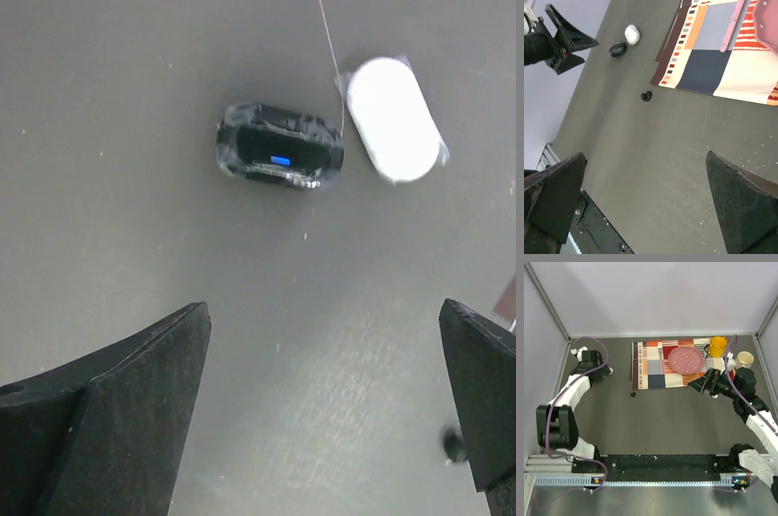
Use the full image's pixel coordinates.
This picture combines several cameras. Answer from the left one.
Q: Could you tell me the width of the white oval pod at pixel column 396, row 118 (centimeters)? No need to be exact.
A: Approx. 4 centimeters.
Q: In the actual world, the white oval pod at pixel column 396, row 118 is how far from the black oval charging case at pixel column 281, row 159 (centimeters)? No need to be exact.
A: Approx. 7 centimeters.
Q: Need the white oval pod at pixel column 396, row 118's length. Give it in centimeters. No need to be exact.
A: Approx. 7 centimeters.
